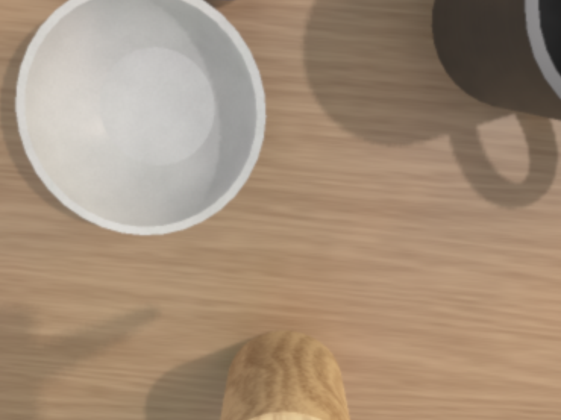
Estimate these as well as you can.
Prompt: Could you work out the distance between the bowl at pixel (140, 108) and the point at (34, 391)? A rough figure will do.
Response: Approx. 14 cm.

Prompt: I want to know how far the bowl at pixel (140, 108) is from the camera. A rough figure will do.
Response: Approx. 26 cm.

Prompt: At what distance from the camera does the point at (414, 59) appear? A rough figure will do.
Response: Approx. 26 cm.

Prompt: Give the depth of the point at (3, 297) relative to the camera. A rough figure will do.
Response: Approx. 28 cm.

